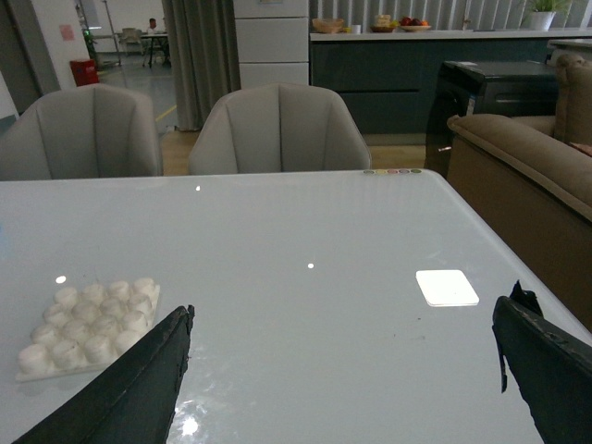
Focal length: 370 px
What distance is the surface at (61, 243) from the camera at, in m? Approx. 0.643 metres.
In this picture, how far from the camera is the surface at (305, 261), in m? Approx. 0.581 metres.
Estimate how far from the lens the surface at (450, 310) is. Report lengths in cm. Approx. 47.7 centimetres.
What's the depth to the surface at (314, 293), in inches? Approx. 20.2 inches.
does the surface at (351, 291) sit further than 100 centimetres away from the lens No.
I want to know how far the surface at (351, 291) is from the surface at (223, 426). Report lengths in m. Approx. 0.243 metres.
